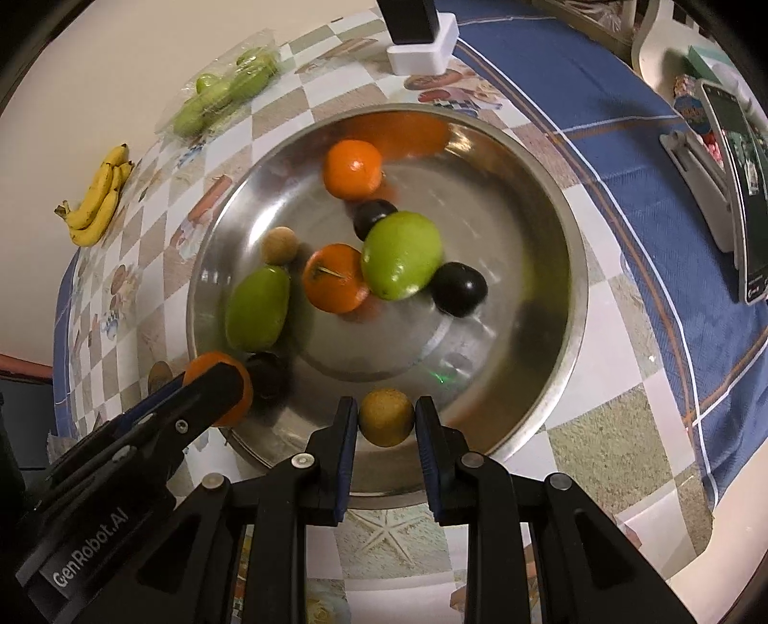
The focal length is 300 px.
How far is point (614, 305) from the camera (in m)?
0.127
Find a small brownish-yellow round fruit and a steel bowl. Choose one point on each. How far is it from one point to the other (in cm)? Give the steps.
Small brownish-yellow round fruit: pixel (385, 419), depth ≈ 12.0 cm
Steel bowl: pixel (494, 369), depth ≈ 14.3 cm
Offset in the image plane ≈ 5.9 cm
Depth offset = 14.3 − 12.0 = 2.3 cm
Straight-line distance = √(offset in the image plane² + depth offset²) = √(5.9² + 2.3²) = 6.3 cm
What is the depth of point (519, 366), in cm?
13.4
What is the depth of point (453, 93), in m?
0.177
